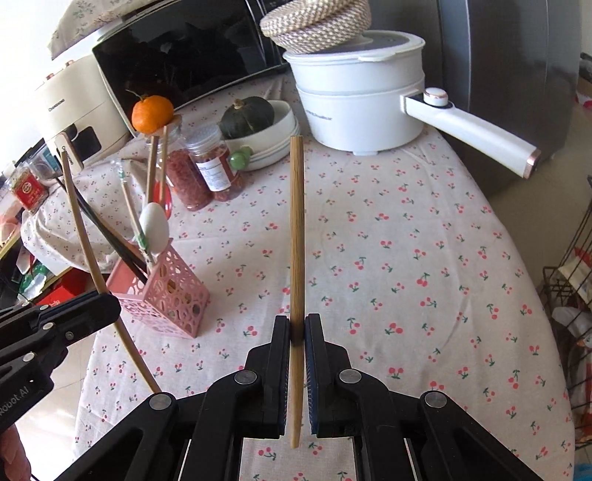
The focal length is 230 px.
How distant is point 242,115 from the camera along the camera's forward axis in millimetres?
430

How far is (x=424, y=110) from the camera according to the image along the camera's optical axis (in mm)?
317

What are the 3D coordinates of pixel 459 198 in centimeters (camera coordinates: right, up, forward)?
(22.9, 7.1, 33.4)

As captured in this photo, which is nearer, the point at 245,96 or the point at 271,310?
the point at 271,310

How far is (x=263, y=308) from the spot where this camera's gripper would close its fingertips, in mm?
184

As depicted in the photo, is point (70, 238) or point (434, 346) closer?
point (434, 346)

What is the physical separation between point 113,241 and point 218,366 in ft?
0.61

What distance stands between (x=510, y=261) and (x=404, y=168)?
21.8 centimetres

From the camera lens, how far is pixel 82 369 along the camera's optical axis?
26.61 inches

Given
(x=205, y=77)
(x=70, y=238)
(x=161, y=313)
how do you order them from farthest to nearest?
(x=70, y=238) > (x=205, y=77) > (x=161, y=313)

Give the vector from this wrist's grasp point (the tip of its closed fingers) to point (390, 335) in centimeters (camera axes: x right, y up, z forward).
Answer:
(9.1, -4.9, 12.0)

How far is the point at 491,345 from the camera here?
8.12 inches

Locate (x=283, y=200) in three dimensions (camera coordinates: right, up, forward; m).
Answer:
(-0.021, 0.073, 0.414)

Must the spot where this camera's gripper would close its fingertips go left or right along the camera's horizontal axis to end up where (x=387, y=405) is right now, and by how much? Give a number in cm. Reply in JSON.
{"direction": "right", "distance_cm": 2.4}

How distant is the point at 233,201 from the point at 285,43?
10.64 inches

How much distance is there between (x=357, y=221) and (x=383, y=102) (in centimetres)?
18.5

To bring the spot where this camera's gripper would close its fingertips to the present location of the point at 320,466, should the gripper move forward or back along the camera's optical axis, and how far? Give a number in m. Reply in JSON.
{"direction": "forward", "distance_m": 0.053}

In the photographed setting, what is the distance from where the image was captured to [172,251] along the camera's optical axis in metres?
0.27

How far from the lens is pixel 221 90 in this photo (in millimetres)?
564

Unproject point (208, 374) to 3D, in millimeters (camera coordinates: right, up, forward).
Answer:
(-97, -138, 266)

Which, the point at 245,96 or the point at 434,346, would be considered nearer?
the point at 434,346

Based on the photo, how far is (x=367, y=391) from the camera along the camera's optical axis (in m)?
0.07

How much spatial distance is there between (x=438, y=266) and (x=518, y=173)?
15.6cm

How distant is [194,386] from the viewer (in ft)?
0.85

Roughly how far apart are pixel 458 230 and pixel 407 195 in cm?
9.2

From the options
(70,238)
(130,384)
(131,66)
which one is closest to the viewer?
(130,384)

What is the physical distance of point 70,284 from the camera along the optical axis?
793mm
